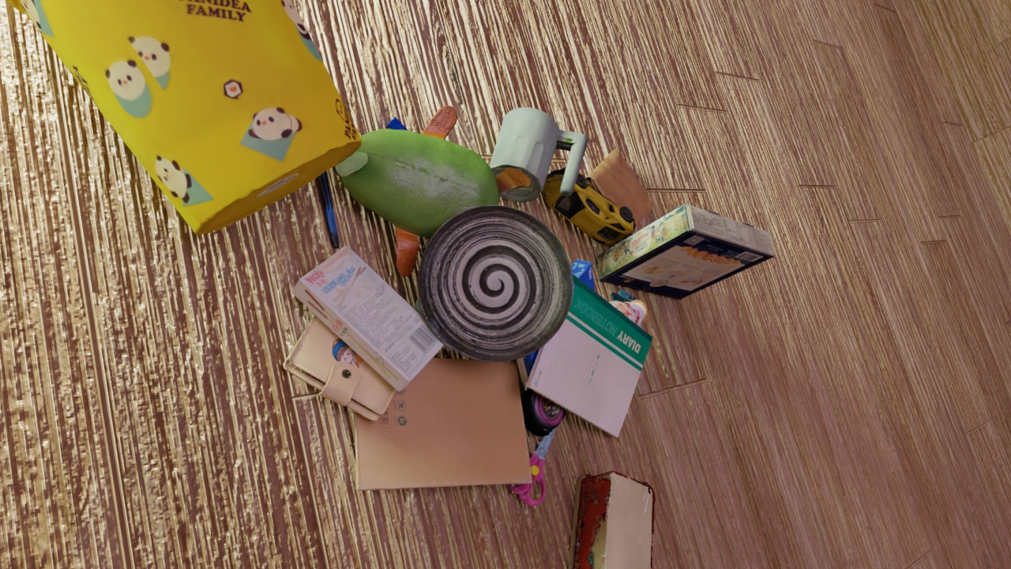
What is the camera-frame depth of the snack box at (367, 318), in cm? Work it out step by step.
Edges: (316, 266), (422, 369)
Physical size parallel to the image plane ≈ 15.9 cm
Size in the image = √((422 − 316)² + (369 − 266)²) = 148 px
Focal length ≈ 720 px
Distance = focal length × physical size ÷ size in the image = 720 × 15.9 ÷ 148 = 77.4 cm
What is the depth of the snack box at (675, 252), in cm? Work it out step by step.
Edges: (597, 262), (774, 251)
Physical size parallel to the image plane ≈ 25.6 cm
Size in the image = √((774 − 597)² + (262 − 251)²) = 177 px
Distance = focal length × physical size ÷ size in the image = 720 × 25.6 ÷ 177 = 104.1 cm
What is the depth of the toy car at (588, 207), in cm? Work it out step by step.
Edges: (547, 176), (629, 235)
Physical size parallel to the image plane ≈ 14.6 cm
Size in the image = √((629 − 547)² + (235 − 176)²) = 101 px
Distance = focal length × physical size ÷ size in the image = 720 × 14.6 ÷ 101 = 104.1 cm
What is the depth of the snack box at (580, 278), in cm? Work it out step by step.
Edges: (591, 262), (525, 383)
Physical size parallel to the image plane ≈ 17.2 cm
Size in the image = √((591 − 525)² + (383 − 262)²) = 138 px
Distance = focal length × physical size ÷ size in the image = 720 × 17.2 ÷ 138 = 89.7 cm
